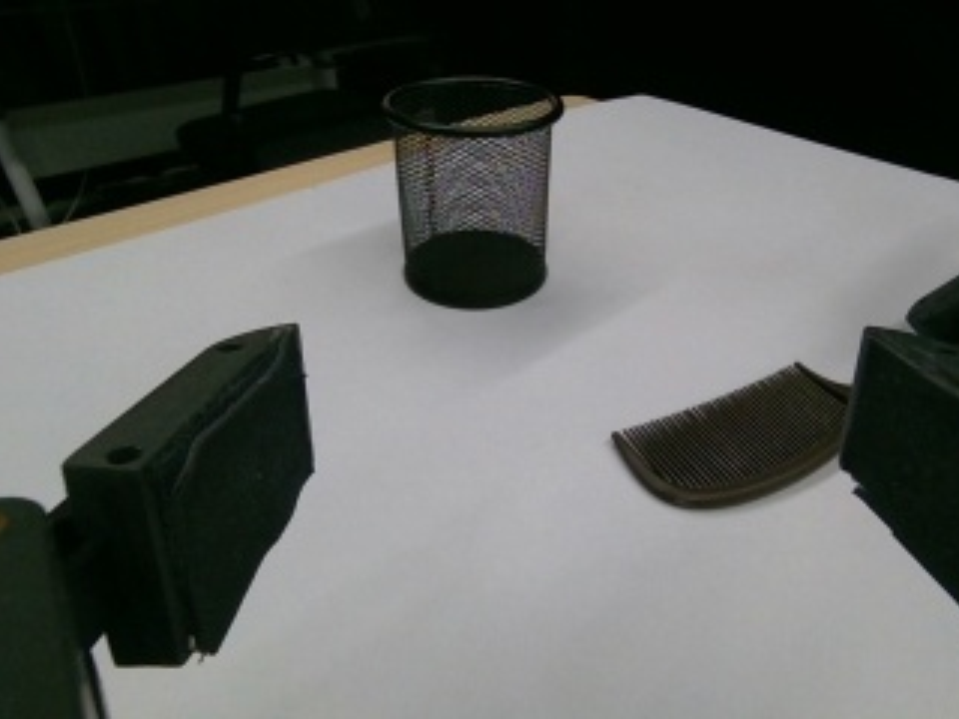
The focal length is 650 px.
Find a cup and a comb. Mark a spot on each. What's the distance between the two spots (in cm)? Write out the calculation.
Cup: at (469, 172), depth ≈ 30.8 cm
Comb: at (714, 456), depth ≈ 27.0 cm
Difference across the image ≈ 16.7 cm
Depth difference = 30.8 − 27.0 = 3.8 cm
Straight-line distance = √(difference across the image² + depth difference²) = √(16.7² + 3.8²) = 17.1 cm
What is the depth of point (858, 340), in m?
0.35
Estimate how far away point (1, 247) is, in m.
0.43
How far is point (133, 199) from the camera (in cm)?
185.5
